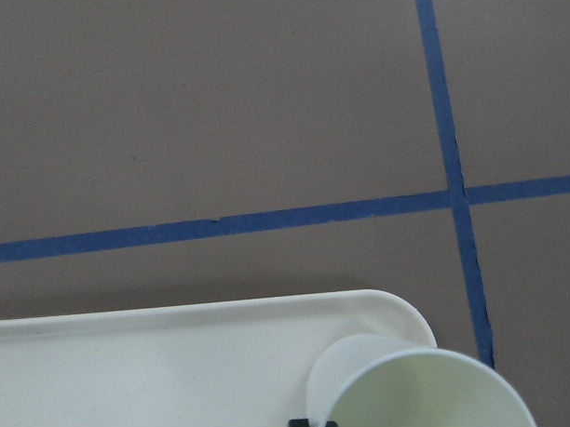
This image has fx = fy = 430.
What's the z-distance of the surface at (19, 356) from the camera?
=> About 20.9 cm.
How far is the surface at (106, 74) from me, looking through this camera?
=> Roughly 23.3 cm from the viewpoint.
I want to know how far the surface at (487, 69) is from the camera.
=> Maybe 25.0 cm.
